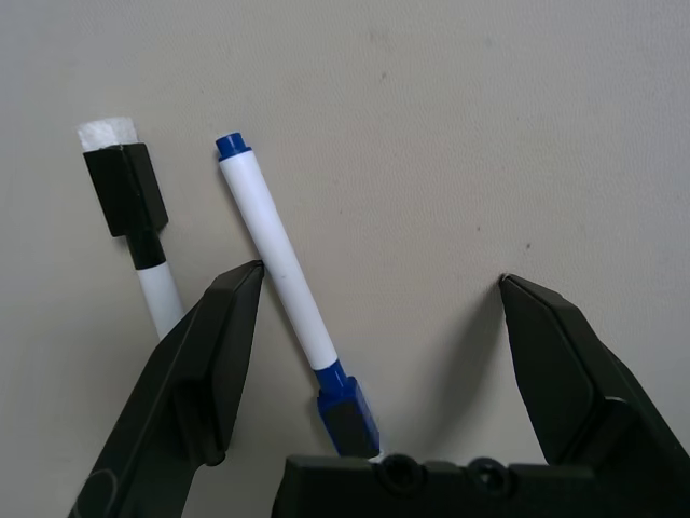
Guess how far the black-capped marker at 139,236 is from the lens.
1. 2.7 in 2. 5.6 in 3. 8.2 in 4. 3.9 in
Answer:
2
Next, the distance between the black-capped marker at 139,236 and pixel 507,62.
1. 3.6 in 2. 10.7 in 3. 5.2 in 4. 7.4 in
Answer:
3
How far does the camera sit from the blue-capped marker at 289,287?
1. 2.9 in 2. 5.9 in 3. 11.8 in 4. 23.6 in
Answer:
2
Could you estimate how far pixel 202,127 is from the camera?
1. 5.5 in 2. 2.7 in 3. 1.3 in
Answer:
1
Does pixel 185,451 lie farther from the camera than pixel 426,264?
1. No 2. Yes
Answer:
1
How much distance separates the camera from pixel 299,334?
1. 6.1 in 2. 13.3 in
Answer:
1
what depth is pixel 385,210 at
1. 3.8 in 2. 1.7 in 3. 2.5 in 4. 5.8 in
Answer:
4
